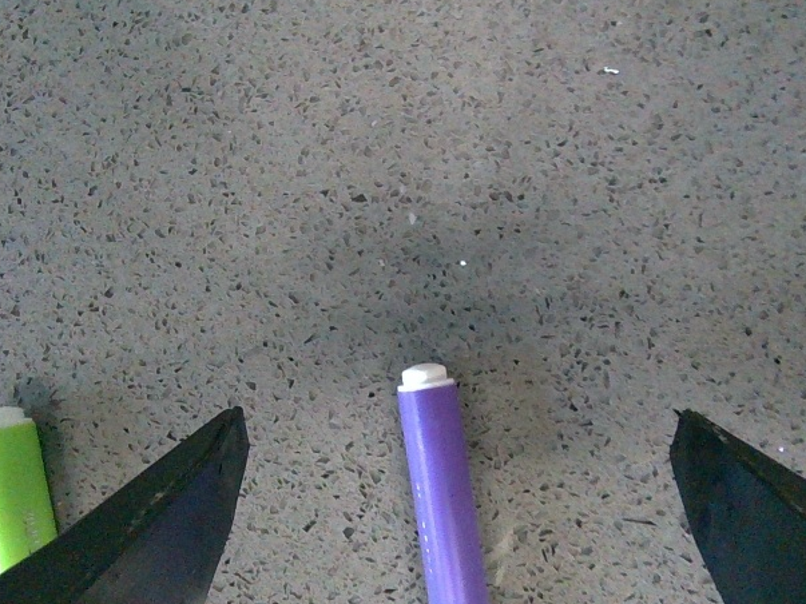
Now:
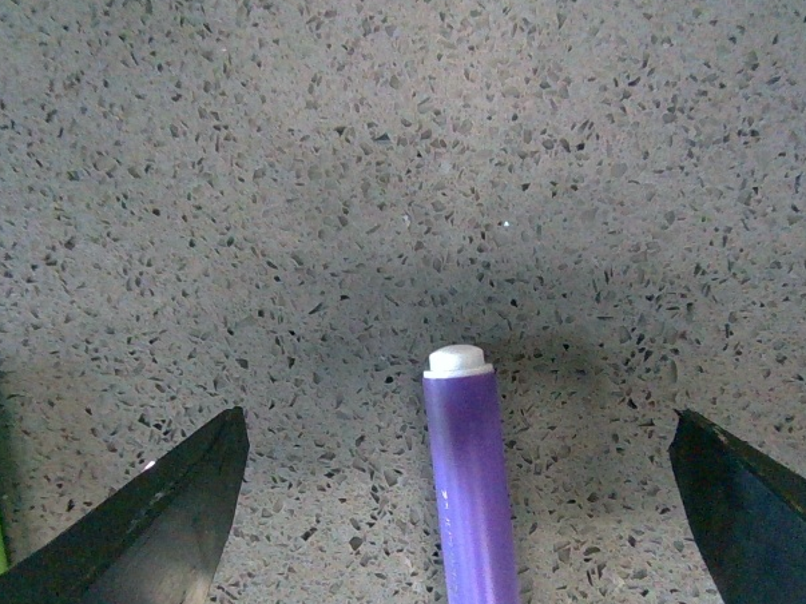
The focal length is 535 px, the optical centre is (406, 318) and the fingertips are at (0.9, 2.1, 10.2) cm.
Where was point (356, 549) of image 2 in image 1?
[349, 538]
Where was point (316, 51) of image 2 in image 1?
[303, 129]
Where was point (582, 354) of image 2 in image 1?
[529, 368]
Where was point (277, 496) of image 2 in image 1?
[282, 495]
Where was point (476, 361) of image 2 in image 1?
[440, 376]
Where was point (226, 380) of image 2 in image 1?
[238, 400]
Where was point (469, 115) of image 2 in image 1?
[429, 176]
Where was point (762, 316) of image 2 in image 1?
[678, 330]
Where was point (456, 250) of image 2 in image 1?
[422, 286]
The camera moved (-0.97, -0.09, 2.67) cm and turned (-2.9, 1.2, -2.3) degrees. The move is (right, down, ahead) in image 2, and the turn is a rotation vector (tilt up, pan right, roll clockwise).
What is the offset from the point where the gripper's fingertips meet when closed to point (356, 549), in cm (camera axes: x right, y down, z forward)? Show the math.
Match in image 1: (349, 538)
Lens distortion: small
With the camera's turn undone = (349, 538) rotated by (2.9, -1.2, 2.3) degrees = (331, 505)
Parallax in y = 505 - 549 = -44 px
Pixels from centre = 505 - 318 = 187 px
Depth = (focal length * move down - pixels from centre * move ahead) / parallax = (535 * (-0.09) - 187 * 2.67) / (-44) = (-48.15 - 499.29) / (-44) = -547.44 / (-44) = 12.4 cm
Right of the camera = (x - centre x) * depth / focal length = (356 - 406) * 12.4 / 535 = -1.2 cm
Down from the camera = (y - centre y) * depth / focal length = (549 - 318) * 12.4 / 535 = 5.4 cm
Offset = (right, down, depth) - fingertips = (-1.2, 5.4, 12.4) - (0.9, 2.1, 10.2) = (-2.1, 3.3, 2.2) cm
Between the fingers? no
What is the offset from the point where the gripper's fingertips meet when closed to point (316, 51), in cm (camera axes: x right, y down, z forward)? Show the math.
Match in image 1: (303, 129)
Lens distortion: small
With the camera's turn undone = (303, 129) rotated by (2.9, -1.2, 2.3) degrees = (298, 93)
Parallax in y = 93 - 51 = 42 px
Pixels from centre = 93 - 318 = -225 px
Depth = (focal length * move down - pixels from centre * move ahead) / parallax = (535 * (-0.09) - (-225) * 2.67) / 42 = (-48.15 - (-600.75)) / 42 = 552.6 / 42 = 13.2 cm
Right of the camera = (x - centre x) * depth / focal length = (316 - 406) * 13.2 / 535 = -2.2 cm
Down from the camera = (y - centre y) * depth / focal length = (51 - 318) * 13.2 / 535 = -6.6 cm
Offset = (right, down, depth) - fingertips = (-2.2, -6.6, 13.2) - (0.9, 2.1, 10.2) = (-3.1, -8.7, 3.0) cm
Between the fingers? no
